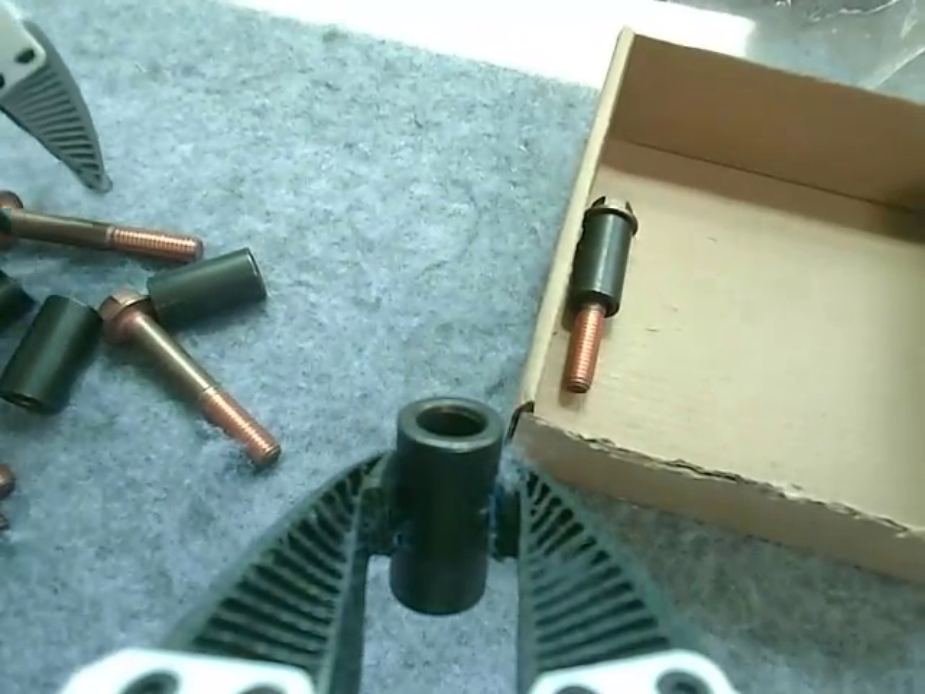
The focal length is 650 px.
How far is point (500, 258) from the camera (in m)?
0.245
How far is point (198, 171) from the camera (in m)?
0.253
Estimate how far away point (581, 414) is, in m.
0.218
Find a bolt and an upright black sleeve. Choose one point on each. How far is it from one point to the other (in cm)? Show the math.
Bolt: at (101, 233), depth ≈ 22.6 cm
Upright black sleeve: at (441, 499), depth ≈ 11.5 cm
Difference across the image ≈ 14.0 cm
Depth difference = 22.6 - 11.5 = 11.1 cm
Distance = √(difference across the image² + depth difference²) = √(14.0² + 11.1²) = 17.9 cm
